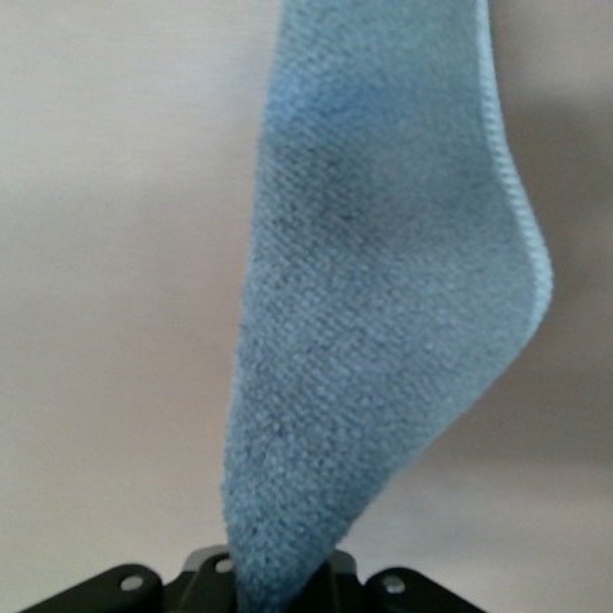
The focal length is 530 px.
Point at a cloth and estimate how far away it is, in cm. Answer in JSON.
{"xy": [397, 289], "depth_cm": 15.1}
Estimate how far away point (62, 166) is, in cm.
20.1
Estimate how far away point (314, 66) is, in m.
0.15
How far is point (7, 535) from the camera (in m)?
0.32
